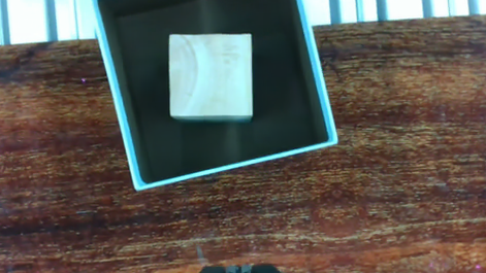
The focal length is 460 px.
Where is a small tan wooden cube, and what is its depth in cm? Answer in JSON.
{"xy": [208, 75], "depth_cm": 33.6}
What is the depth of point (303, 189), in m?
0.401
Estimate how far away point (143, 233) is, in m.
0.398
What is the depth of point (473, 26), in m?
0.404
